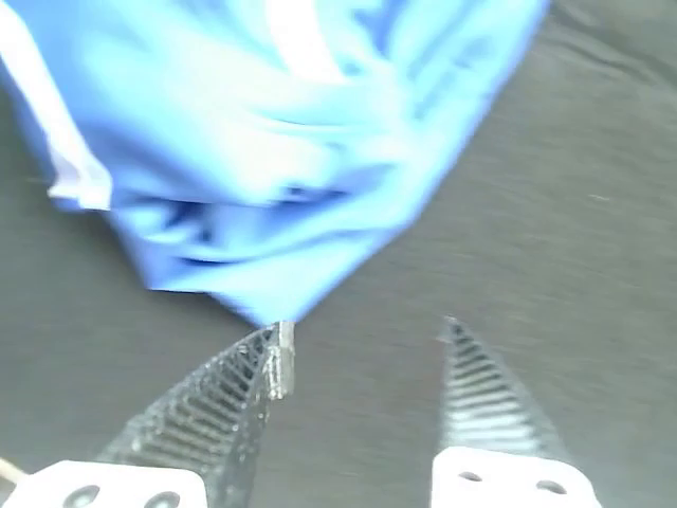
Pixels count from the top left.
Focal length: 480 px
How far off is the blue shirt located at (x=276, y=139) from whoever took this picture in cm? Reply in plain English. In camera coordinates, the blue shirt located at (x=276, y=139) has a depth of 20 cm.
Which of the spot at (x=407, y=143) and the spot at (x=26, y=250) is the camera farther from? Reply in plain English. In this photo, of the spot at (x=407, y=143) and the spot at (x=26, y=250), the more distant one is the spot at (x=26, y=250).
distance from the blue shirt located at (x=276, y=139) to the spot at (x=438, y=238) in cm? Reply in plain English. The 3D distance between the blue shirt located at (x=276, y=139) and the spot at (x=438, y=238) comes to 9 cm.
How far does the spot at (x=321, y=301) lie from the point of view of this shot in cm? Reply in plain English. The camera is separated from the spot at (x=321, y=301) by 24 cm.
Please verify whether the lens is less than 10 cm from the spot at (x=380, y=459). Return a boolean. False
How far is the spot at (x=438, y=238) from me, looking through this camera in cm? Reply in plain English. The spot at (x=438, y=238) is at a depth of 23 cm.
